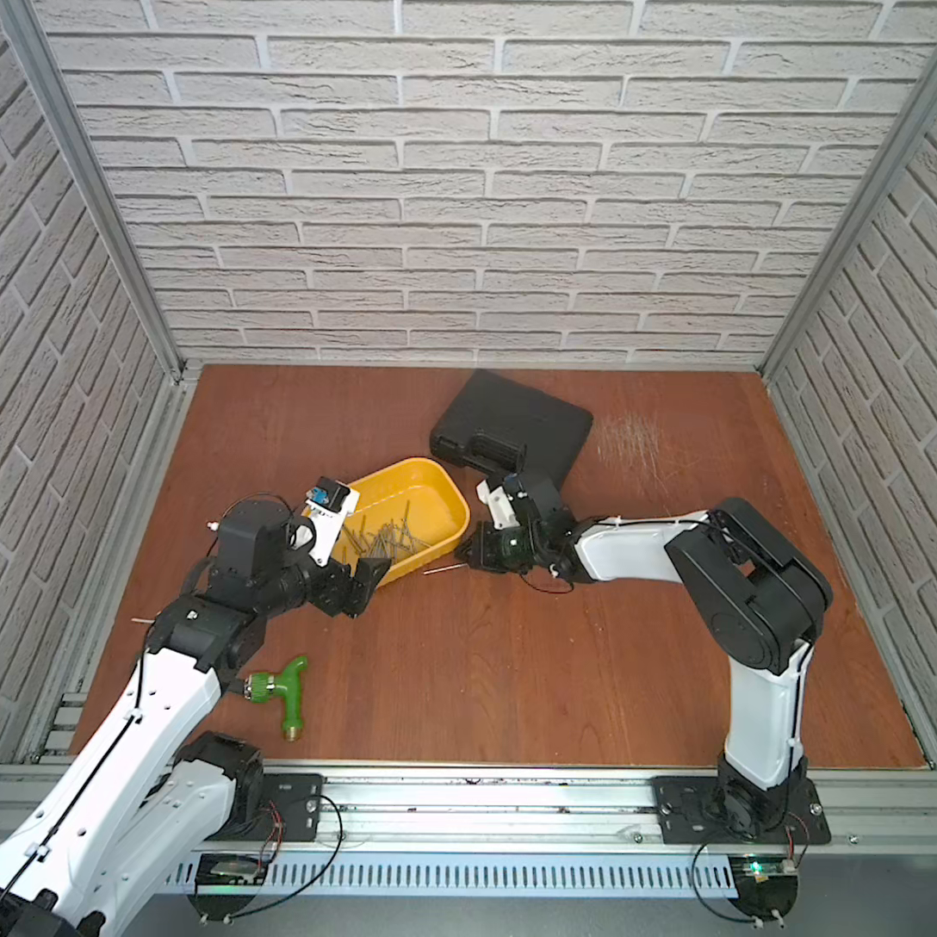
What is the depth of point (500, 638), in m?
0.900
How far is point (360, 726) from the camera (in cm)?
82.1
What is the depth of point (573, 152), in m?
0.936
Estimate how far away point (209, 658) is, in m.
0.529
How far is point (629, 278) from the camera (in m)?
1.120
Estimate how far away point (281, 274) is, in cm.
110.3
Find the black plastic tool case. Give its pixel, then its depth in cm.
(498, 425), 108.6 cm
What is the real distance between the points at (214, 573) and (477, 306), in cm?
73.6
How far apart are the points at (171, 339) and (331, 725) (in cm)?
78.2
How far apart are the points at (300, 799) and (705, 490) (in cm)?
76.8
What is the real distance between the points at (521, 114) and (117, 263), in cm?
69.7
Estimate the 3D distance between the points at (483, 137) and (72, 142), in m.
0.592
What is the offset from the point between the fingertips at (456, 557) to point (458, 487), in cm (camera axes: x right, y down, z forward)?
0.4, -10.8, 0.6
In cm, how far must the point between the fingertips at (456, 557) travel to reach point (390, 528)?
11.4
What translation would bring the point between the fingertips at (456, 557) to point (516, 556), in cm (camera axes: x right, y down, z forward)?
8.0, -2.5, -11.5
